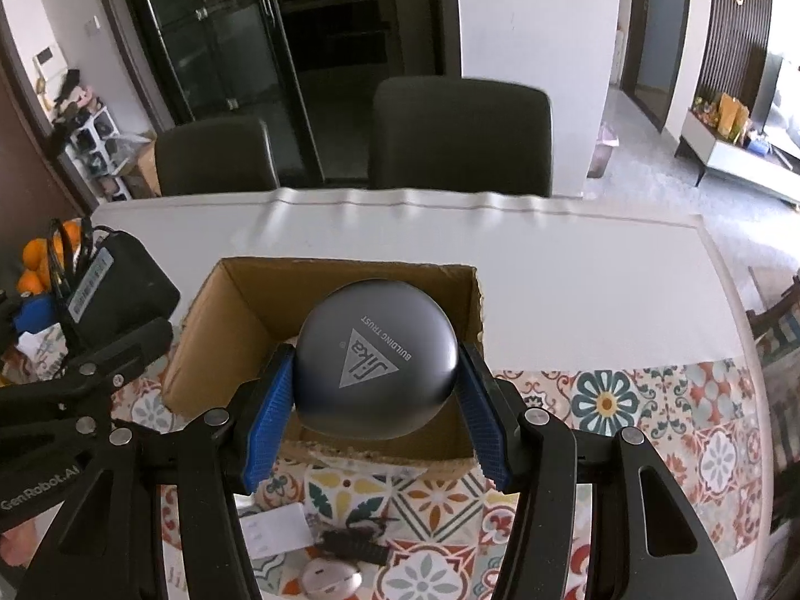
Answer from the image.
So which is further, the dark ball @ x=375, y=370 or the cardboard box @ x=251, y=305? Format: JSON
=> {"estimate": "cardboard box"}
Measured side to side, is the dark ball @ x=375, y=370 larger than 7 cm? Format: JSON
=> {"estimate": false}
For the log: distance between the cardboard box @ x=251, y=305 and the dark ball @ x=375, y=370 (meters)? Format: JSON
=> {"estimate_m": 0.282}
